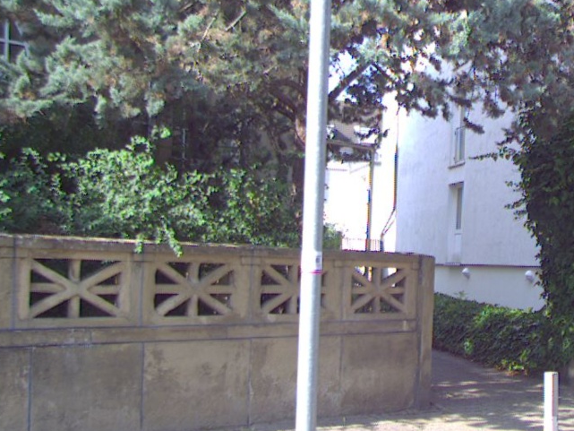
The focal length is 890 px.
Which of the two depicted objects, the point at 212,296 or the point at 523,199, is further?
the point at 523,199

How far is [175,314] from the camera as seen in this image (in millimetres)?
7250

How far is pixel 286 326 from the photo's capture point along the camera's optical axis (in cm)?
720

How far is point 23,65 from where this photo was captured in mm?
7554

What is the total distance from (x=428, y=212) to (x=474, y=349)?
18.0 meters

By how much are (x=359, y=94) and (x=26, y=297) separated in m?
4.23

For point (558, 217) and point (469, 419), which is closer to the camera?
point (469, 419)

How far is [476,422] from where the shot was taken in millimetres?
7356

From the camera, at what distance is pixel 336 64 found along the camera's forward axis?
11.1 ft

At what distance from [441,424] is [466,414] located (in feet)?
2.02

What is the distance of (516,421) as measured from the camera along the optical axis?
24.7 ft

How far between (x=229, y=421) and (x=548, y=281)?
495cm

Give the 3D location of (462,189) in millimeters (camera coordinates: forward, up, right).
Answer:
(27819, 780, 5590)

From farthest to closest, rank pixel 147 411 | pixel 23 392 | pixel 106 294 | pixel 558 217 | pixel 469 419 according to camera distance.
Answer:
1. pixel 558 217
2. pixel 469 419
3. pixel 106 294
4. pixel 147 411
5. pixel 23 392

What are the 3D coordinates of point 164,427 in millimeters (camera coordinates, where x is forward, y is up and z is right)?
(6492, -1487, -882)

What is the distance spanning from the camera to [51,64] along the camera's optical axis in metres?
7.03

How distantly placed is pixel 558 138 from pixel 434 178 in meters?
19.8

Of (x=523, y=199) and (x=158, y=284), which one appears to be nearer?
(x=158, y=284)

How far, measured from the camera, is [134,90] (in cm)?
677

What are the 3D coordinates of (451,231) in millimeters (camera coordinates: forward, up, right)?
(27747, -480, 5224)

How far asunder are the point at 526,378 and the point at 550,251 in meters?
1.48

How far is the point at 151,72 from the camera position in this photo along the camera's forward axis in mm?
6315

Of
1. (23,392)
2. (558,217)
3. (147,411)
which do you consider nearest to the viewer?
(23,392)
